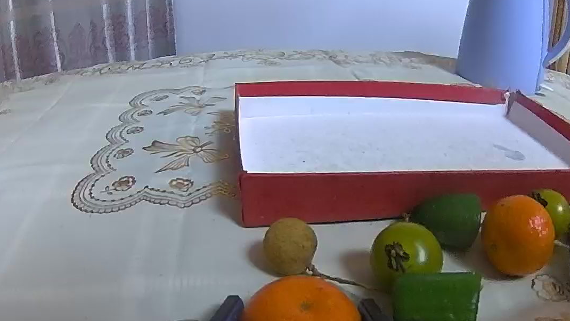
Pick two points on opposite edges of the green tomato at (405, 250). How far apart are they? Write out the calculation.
Real size ≈ 3.2 cm
Opposite edges: (370, 262), (437, 240)
Size in the image = √((437 − 370)² + (262 − 240)²) = 71 px
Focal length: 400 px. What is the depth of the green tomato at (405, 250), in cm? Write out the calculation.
Distance from the camera = focal length × real size / size in the image = 400 × 3.2 / 71 = 18.0 cm
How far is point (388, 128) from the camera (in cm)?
35.8
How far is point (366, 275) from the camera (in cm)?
19.3
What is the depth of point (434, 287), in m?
0.143
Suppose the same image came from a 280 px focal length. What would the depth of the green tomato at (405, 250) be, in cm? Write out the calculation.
Distance from the camera = focal length × real size / size in the image = 280 × 3.2 / 71 = 12.6 cm
